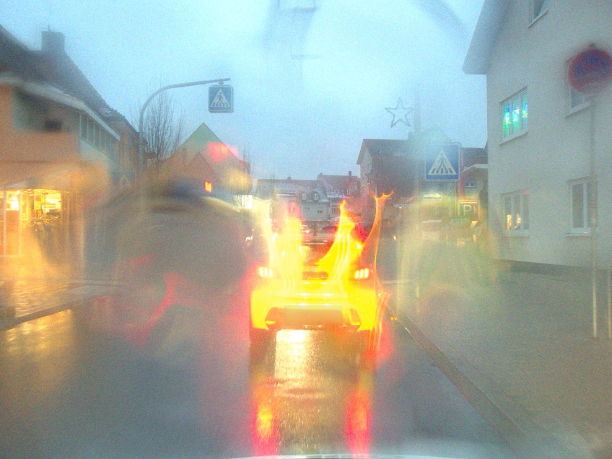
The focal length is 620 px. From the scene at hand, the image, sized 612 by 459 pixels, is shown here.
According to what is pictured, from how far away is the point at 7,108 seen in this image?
2541cm

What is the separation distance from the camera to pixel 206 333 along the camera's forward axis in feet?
29.4

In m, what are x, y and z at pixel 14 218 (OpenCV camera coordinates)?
(-11.52, -0.41, 24.77)

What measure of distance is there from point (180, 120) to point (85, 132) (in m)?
14.2

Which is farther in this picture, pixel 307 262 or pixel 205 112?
pixel 205 112

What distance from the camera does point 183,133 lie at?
24319 millimetres

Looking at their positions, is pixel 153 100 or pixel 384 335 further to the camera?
pixel 153 100

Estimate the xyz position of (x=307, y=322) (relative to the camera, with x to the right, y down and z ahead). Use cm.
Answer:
(2, 109, 757)

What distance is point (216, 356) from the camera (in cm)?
749

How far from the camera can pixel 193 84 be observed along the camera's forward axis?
1970cm

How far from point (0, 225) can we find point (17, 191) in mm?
2155

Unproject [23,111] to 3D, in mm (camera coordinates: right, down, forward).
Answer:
(-12130, -4826, 26806)

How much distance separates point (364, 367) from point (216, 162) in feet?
233

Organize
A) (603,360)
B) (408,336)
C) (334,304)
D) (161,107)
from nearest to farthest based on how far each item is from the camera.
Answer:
1. (603,360)
2. (334,304)
3. (408,336)
4. (161,107)

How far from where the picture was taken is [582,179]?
1425 cm

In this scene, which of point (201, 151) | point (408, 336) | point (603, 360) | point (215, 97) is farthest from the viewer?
point (201, 151)

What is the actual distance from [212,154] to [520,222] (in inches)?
2426

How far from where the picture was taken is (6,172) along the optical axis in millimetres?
25365

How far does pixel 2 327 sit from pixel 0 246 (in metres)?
17.0

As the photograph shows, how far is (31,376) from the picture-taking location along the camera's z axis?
22.3ft

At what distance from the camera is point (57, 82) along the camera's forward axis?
35.8m

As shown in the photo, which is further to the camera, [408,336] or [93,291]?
[93,291]

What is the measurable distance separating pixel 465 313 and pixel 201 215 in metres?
35.5
